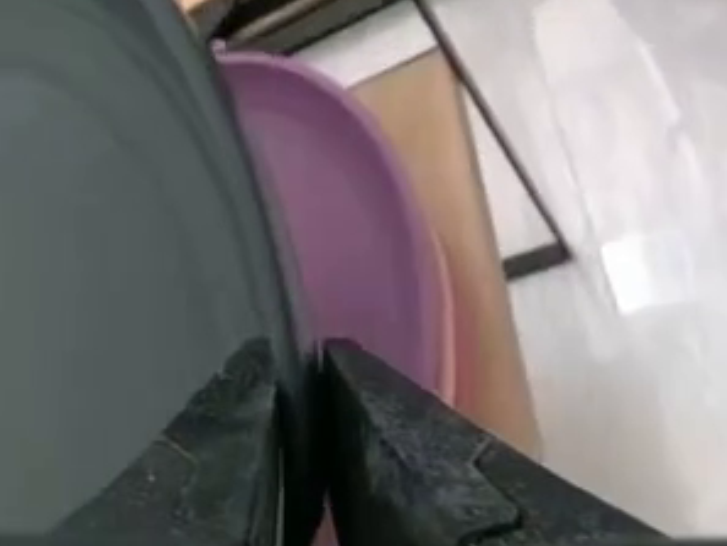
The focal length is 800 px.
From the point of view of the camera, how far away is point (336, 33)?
0.493 m

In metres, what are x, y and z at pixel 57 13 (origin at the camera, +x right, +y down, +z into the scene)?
(-0.058, -0.049, 0.142)

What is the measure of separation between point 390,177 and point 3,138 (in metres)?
0.082

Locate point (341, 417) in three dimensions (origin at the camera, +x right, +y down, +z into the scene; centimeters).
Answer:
(-0.3, 1.7, 9.2)

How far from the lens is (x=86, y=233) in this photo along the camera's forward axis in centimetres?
14.9

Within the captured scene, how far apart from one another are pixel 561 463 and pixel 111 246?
0.766ft

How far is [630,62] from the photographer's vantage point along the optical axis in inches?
15.34

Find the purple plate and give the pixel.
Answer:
[368, 280]

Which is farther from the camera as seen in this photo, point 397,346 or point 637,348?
point 637,348

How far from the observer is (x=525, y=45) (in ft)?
1.384

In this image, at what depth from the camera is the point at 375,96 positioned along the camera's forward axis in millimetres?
239

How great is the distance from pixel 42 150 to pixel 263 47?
36.7 cm

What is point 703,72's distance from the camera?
14.57 inches

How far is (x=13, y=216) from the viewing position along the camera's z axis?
160 mm

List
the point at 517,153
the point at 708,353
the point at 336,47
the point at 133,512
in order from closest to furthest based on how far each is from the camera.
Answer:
1. the point at 133,512
2. the point at 708,353
3. the point at 517,153
4. the point at 336,47

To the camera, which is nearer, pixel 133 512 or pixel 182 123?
pixel 133 512

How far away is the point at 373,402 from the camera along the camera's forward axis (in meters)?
0.085

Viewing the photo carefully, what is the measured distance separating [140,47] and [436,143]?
11.1 centimetres
